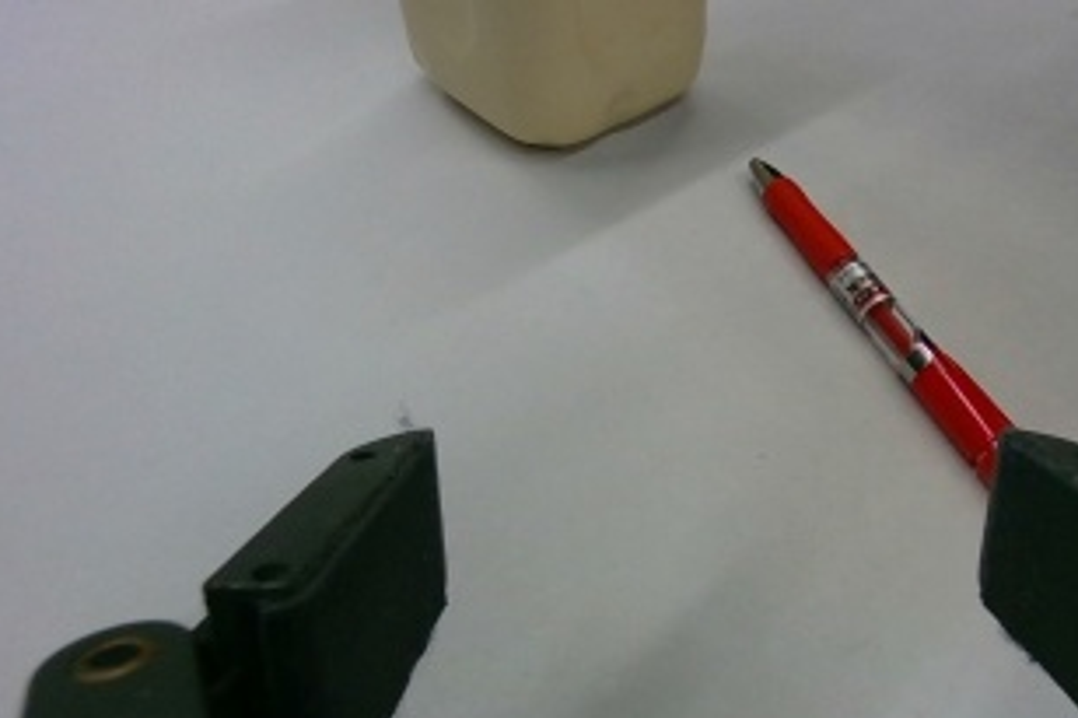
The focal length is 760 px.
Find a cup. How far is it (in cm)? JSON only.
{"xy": [554, 61], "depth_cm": 22.1}
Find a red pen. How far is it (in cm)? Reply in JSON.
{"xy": [880, 316], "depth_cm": 20.7}
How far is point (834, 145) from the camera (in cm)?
27.1
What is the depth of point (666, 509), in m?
0.177
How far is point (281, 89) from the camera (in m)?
0.271
